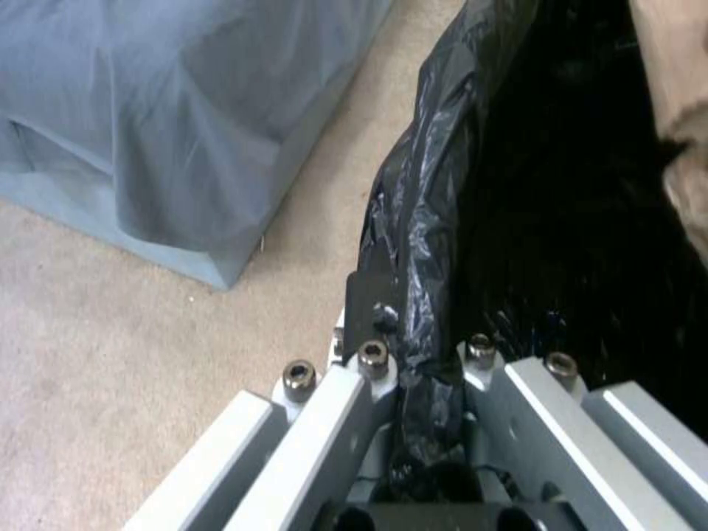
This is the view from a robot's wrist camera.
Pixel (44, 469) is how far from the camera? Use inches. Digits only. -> 18.4
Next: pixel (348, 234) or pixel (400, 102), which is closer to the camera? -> pixel (348, 234)
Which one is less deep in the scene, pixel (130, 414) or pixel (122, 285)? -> pixel (130, 414)
